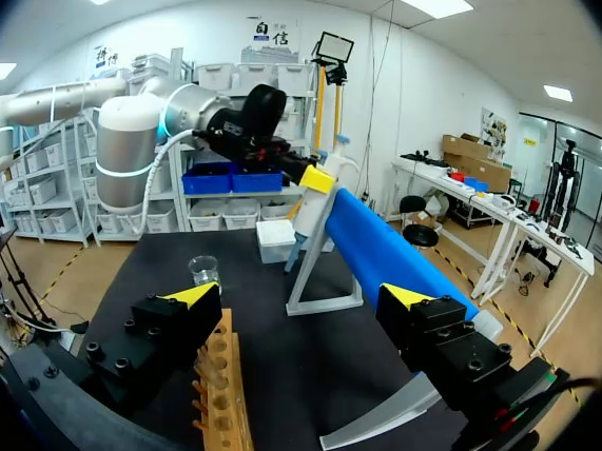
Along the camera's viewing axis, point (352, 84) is 208 centimetres out.
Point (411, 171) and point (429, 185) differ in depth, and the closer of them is point (411, 171).
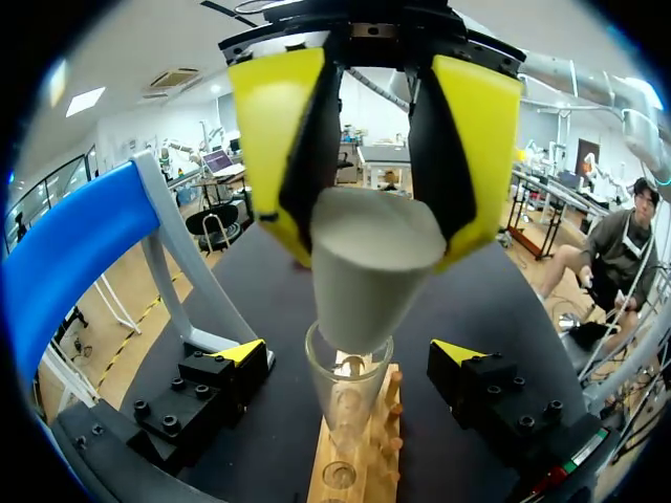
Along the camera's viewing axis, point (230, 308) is 21 centimetres out.
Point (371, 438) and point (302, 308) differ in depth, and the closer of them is point (371, 438).
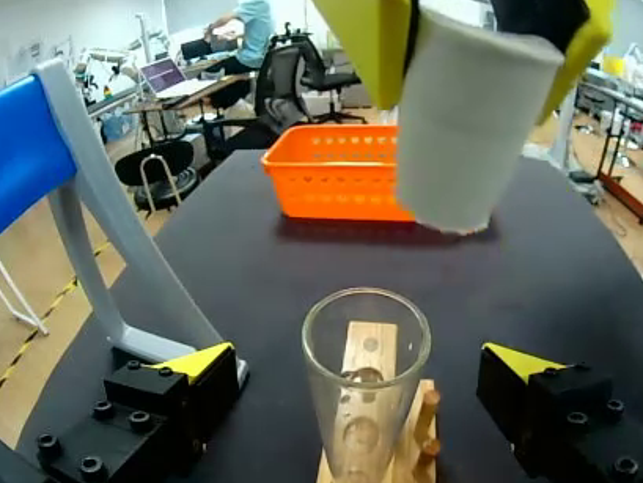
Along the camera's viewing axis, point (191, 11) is 454 centimetres out.
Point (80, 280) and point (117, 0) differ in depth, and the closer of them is point (80, 280).
